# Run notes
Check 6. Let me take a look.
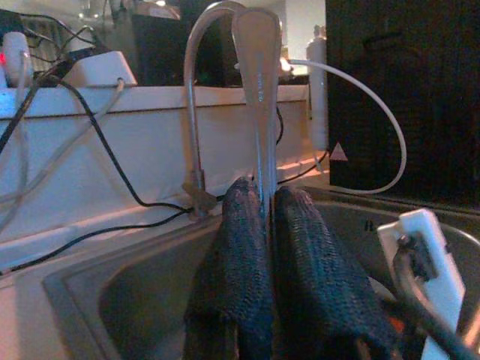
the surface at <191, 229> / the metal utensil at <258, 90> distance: 0.441 m
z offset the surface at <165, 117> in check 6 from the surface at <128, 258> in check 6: 0.112 m
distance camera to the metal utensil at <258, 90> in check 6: 0.105 m
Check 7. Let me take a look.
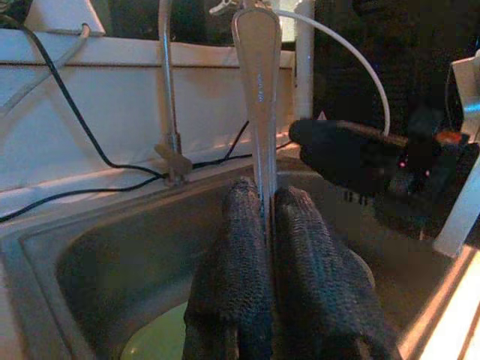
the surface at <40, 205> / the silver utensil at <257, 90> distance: 0.454 m
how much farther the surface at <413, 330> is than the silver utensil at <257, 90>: 0.115 m
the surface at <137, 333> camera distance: 0.425 m
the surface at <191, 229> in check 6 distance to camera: 0.521 m
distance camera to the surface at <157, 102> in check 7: 0.540 m
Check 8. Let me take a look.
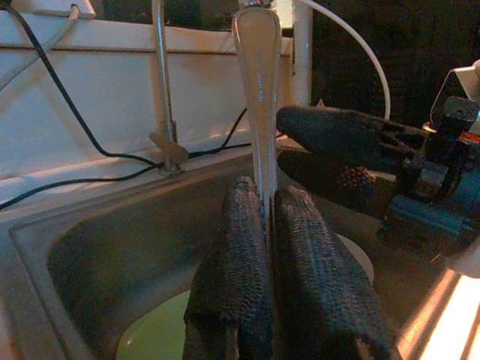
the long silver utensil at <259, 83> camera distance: 0.108 m
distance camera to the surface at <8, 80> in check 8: 0.387 m
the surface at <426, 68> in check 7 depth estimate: 0.482 m
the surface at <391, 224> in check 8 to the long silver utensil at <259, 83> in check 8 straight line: 0.085 m
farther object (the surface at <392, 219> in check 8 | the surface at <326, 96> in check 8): the surface at <326, 96> in check 8
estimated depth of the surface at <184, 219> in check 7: 0.508 m
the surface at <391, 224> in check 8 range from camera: 0.134 m
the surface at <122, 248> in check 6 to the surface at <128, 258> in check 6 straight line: 0.027 m
